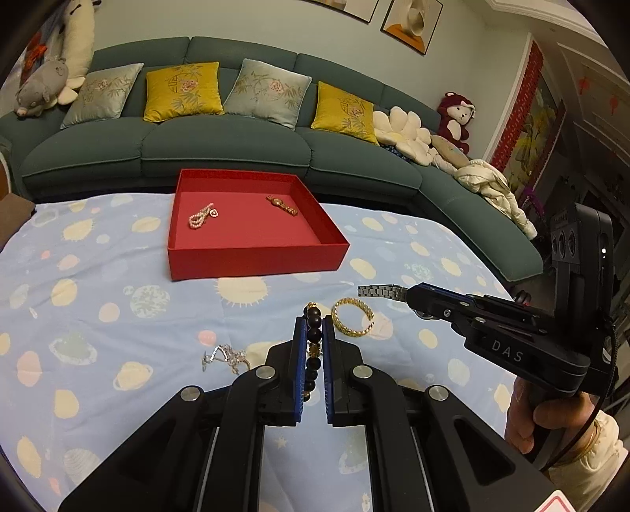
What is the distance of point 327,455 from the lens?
170mm

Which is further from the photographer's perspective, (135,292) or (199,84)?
(199,84)

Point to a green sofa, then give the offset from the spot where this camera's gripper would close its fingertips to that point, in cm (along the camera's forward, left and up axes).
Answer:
(221, 146), offset (66.7, 36.0, 48.3)

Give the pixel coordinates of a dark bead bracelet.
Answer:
(314, 335)

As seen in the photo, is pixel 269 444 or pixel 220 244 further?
pixel 220 244

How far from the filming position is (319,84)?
1238mm

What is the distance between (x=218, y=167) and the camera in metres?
0.831

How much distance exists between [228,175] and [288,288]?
26.8cm

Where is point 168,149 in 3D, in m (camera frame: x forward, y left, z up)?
(0.712, 0.548, 0.428)

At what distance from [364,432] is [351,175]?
1.042 metres

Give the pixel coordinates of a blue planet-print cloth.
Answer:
(99, 295)

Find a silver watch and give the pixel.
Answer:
(380, 292)

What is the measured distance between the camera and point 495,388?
0.268m

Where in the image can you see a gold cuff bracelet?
(351, 317)

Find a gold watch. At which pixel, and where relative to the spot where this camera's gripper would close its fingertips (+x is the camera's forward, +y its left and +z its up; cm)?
(282, 205), offset (33.2, 6.6, 15.0)

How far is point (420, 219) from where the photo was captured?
65.9cm

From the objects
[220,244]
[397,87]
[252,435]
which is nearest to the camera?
[252,435]

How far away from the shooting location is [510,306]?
15.0cm

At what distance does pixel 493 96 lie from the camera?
140.1cm

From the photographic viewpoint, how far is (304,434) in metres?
0.182

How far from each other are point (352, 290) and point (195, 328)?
216mm

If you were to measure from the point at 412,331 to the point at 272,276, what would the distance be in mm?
209

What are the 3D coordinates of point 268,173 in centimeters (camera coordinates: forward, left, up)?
(46.3, 9.6, 18.3)
